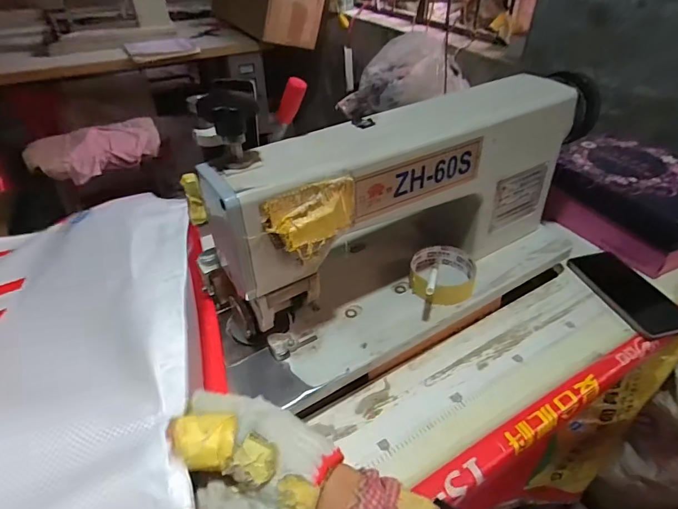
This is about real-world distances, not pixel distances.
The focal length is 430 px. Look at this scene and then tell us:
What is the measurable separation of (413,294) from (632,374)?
0.429 m

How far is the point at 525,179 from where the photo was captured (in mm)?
554

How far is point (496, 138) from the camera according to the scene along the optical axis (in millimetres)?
478

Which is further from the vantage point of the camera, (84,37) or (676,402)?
(84,37)

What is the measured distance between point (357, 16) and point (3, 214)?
5.372 feet

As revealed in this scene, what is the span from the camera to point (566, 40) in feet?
3.807

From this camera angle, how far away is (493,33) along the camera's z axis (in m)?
1.481

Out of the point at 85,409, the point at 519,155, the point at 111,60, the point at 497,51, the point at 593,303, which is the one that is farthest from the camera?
the point at 111,60

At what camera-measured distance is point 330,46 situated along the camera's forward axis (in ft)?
6.655

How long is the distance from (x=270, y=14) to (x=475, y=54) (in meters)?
0.854

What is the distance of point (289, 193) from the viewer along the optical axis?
1.190 ft

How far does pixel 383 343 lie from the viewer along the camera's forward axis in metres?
0.471

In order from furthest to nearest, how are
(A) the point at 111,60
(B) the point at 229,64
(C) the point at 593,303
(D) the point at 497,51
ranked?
1. (B) the point at 229,64
2. (A) the point at 111,60
3. (D) the point at 497,51
4. (C) the point at 593,303

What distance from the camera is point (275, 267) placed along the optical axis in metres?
0.400

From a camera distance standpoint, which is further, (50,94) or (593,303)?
(50,94)

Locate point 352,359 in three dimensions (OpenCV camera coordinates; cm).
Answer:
(1.4, 11.2, 45.4)

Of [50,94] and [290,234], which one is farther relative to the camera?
[50,94]

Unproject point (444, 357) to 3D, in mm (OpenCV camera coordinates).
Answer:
(126, 124, 511)

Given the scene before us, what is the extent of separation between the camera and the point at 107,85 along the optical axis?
168.9cm

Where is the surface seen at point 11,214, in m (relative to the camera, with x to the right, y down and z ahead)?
(-1.216, -0.148, 1.580)

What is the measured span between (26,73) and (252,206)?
65.55 inches

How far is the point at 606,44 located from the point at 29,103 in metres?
1.981

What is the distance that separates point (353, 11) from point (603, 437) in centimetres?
190.7
